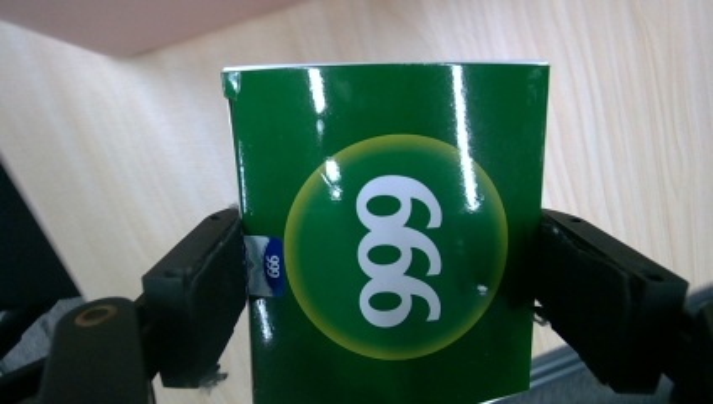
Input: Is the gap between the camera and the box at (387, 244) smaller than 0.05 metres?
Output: no
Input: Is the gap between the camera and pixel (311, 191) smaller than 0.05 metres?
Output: no
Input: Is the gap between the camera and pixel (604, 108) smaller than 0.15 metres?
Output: no
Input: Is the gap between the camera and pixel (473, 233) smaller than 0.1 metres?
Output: yes
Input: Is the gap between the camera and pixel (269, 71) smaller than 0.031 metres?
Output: no
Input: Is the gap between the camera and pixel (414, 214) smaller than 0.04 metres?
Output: no
